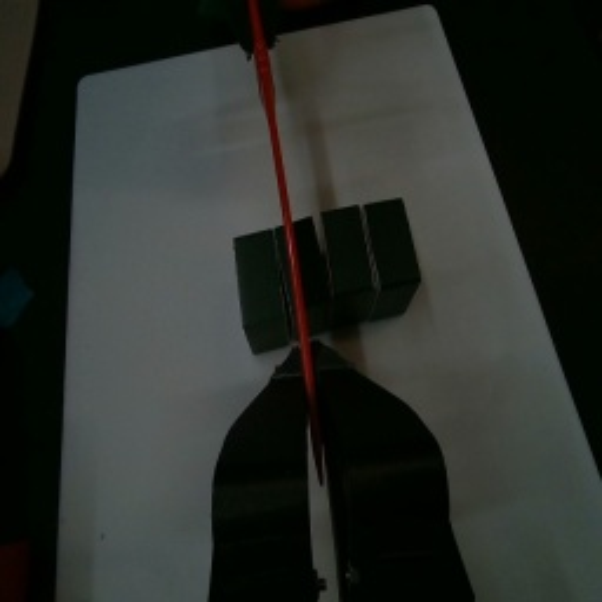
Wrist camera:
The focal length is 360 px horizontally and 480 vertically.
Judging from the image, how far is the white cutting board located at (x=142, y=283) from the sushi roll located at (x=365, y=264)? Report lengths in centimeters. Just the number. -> 13.0
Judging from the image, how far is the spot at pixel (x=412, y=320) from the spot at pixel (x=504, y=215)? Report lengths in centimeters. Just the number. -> 7.6
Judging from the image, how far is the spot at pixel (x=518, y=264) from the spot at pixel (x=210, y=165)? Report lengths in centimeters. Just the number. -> 18.8
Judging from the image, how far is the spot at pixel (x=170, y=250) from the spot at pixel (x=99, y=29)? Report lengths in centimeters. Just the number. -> 17.3
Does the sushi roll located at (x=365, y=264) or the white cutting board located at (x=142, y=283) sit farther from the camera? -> white cutting board
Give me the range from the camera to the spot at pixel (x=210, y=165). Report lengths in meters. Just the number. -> 0.232
